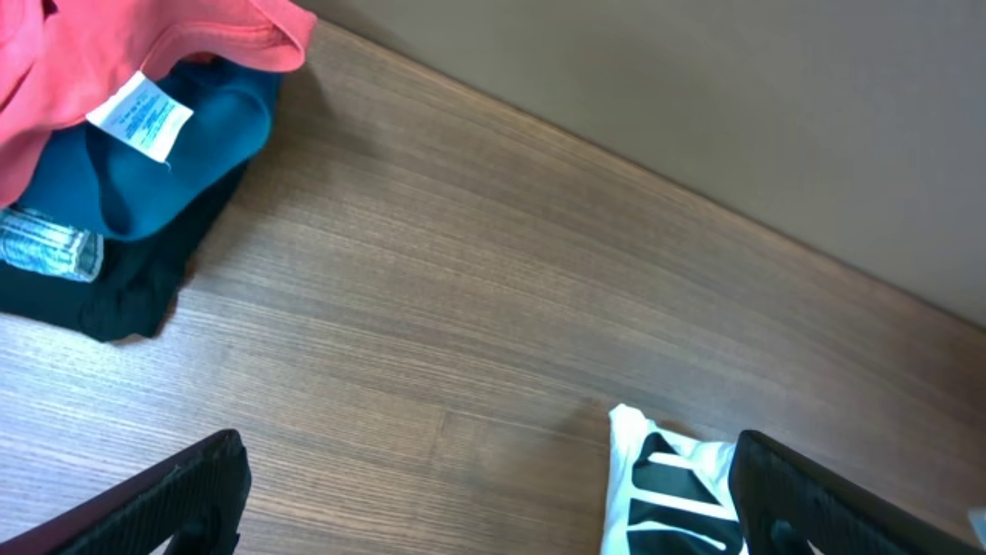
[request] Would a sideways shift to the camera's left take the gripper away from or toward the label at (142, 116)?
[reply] toward
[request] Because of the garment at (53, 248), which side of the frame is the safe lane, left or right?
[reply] right
